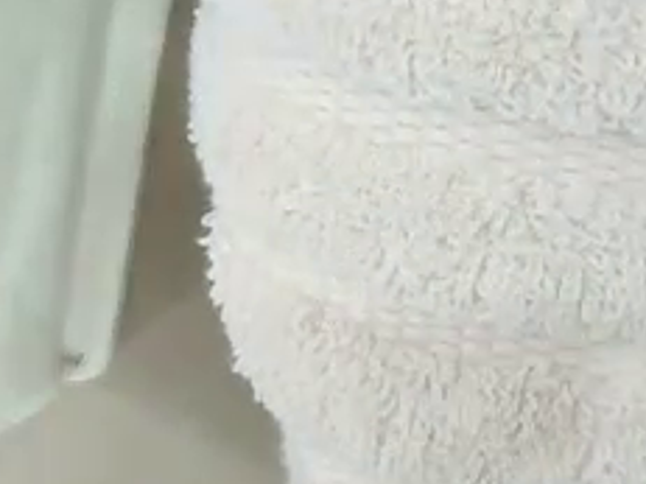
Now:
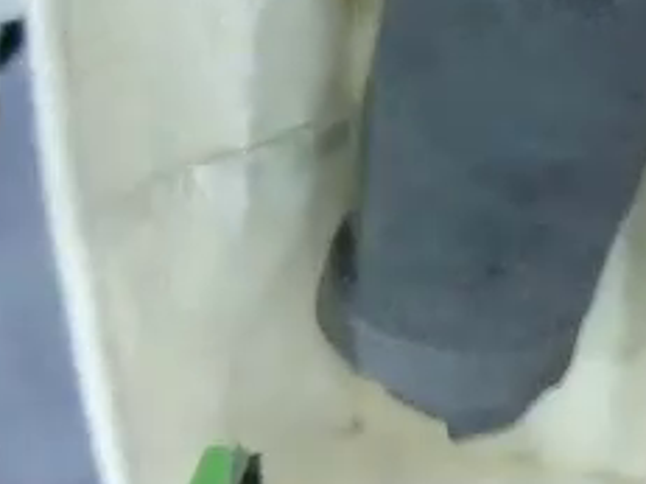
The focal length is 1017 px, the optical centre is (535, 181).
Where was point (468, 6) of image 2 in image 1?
out of view
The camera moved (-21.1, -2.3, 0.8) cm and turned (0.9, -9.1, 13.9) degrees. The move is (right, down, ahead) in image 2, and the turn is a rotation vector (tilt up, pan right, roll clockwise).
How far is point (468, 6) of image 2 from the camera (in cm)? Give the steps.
Match in image 1: out of view, so can't triangulate
Estimated depth ≈ 23.9 cm
